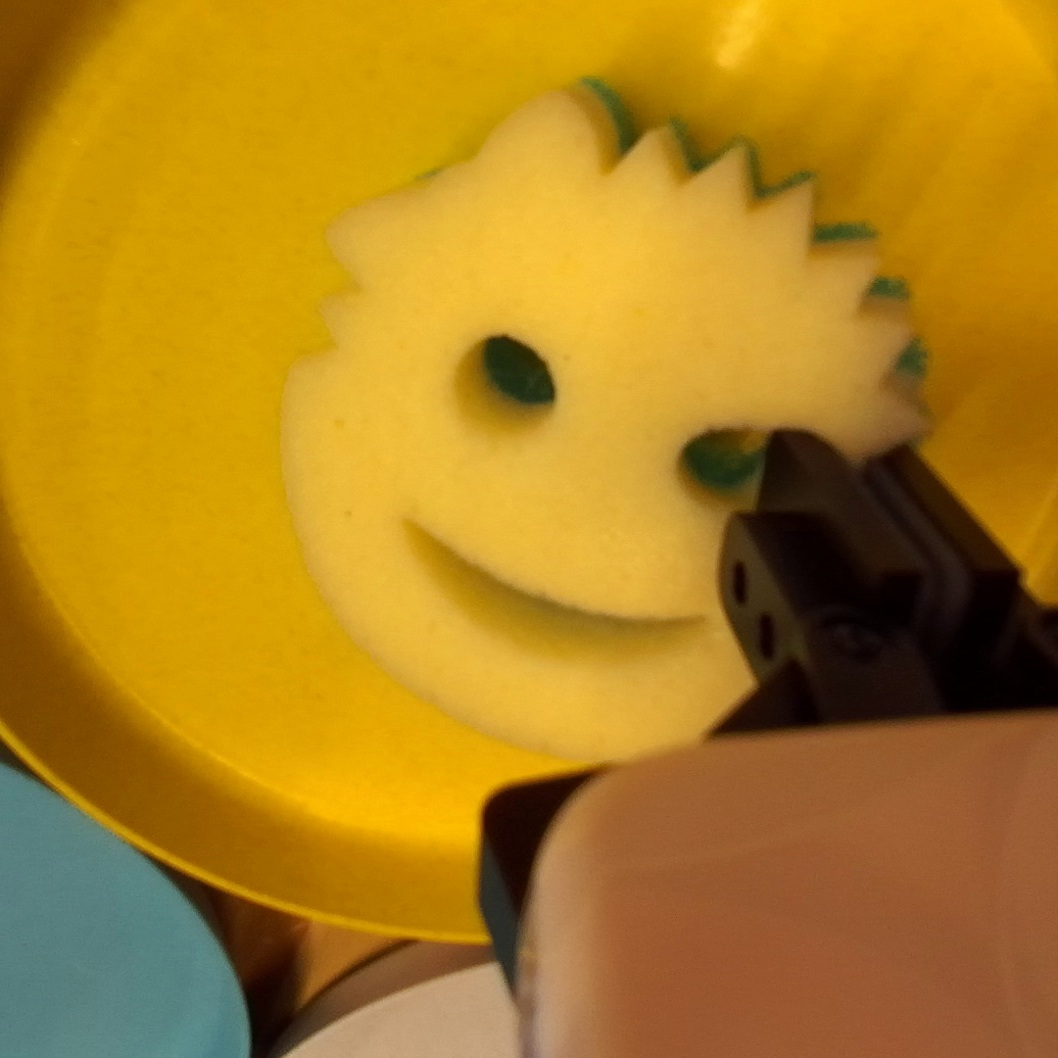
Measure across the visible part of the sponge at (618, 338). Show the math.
Physical size ≈ 9.9 cm
Opposite edges: (393, 677), (747, 147)
Size in the image = √((747 - 393)² + (677 - 147)²) = 637 px
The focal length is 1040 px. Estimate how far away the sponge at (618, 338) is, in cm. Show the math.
Distance = focal length · physical size / size in the image = 1040 · 9.9 / 637 = 16.2 cm
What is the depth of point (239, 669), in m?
0.240
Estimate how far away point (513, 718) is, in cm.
17.7
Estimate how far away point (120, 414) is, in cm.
20.3
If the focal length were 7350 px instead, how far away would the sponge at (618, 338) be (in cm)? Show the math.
Distance = focal length · physical size / size in the image = 7350 · 9.9 / 637 = 114.2 cm
